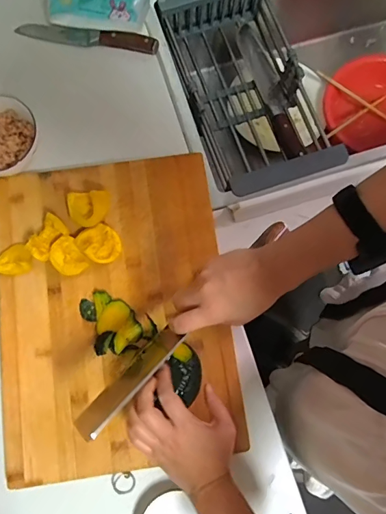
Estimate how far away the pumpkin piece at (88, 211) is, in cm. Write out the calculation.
Edges: (66, 205), (109, 205)
Physical size parallel to the image plane ≈ 5.9 cm
Apparent size = 109 - 66 = 43 px
Focal length ≈ 400 px
Depth = focal length × physical size / apparent size = 400 × 5.9 / 43 = 54.9 cm
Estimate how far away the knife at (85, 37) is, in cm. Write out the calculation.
Edges: (14, 30), (158, 45)
Physical size parallel to the image plane ≈ 23.0 cm
Apparent size = √((158 - 14)² + (45 - 30)²) = 145 px
Depth = focal length × physical size / apparent size = 400 × 23.0 / 145 = 63.4 cm
